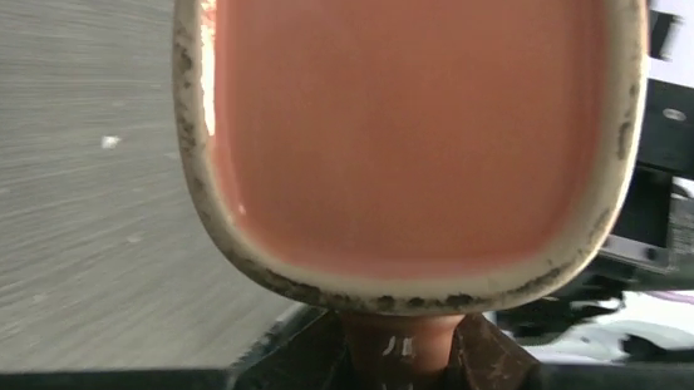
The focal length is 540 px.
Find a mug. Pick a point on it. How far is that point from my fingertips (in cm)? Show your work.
Where the fingertips would meet: pixel (402, 279), depth: about 14.9 cm
Mug: pixel (409, 54), depth: about 6.8 cm
Forward = object depth - fingertip depth = 6.8 - 14.9 = -8.1 cm
Right of the fingertips: about 0.2 cm
Down from the fingertips: about -3.8 cm
Straight-line distance = sqrt(forward^2 + right^2 + down^2) = sqrt((-8.1)^2 + 0.2^2 + (-3.8)^2) = 8.9 cm
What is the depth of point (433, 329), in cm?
8.6
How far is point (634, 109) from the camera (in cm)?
6.8
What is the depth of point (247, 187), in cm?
7.2
